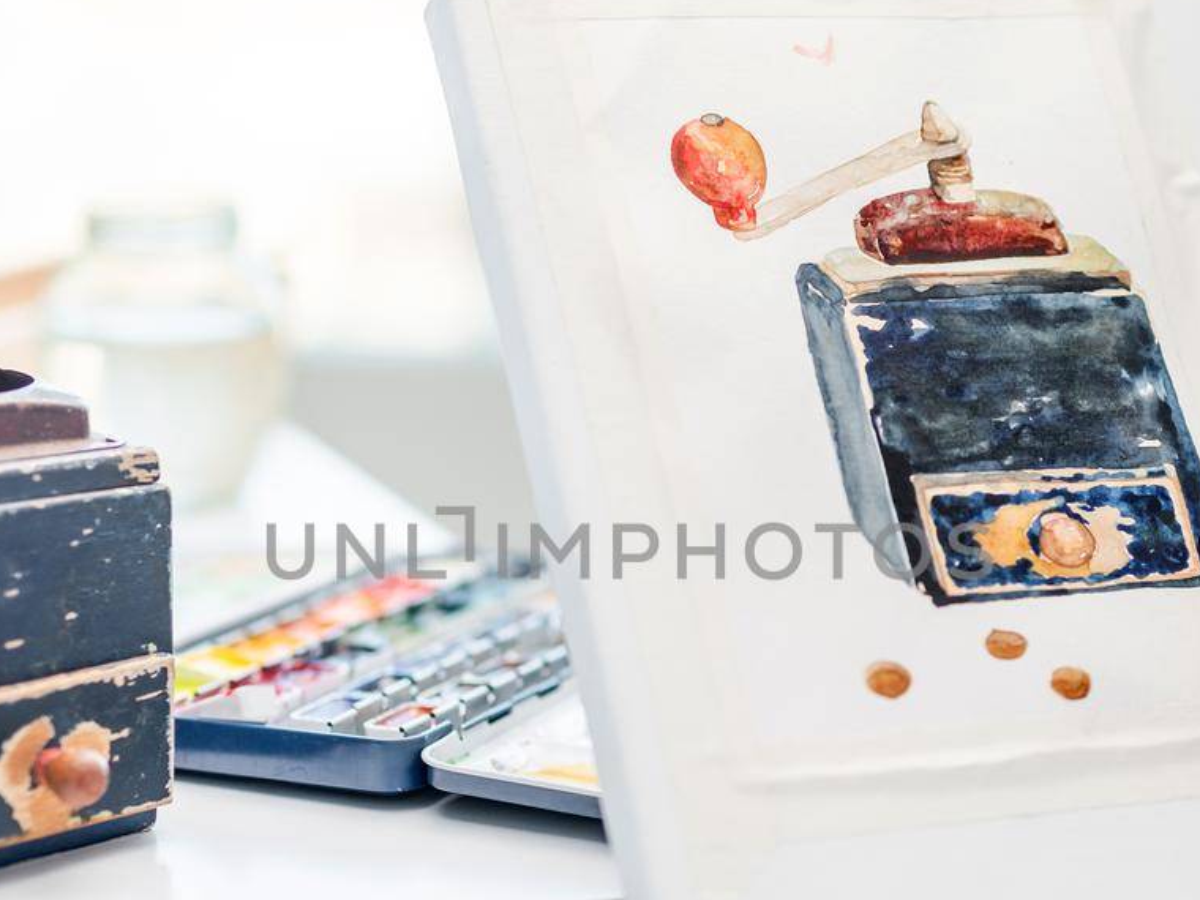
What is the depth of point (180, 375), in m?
1.24
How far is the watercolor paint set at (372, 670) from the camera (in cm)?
90.8
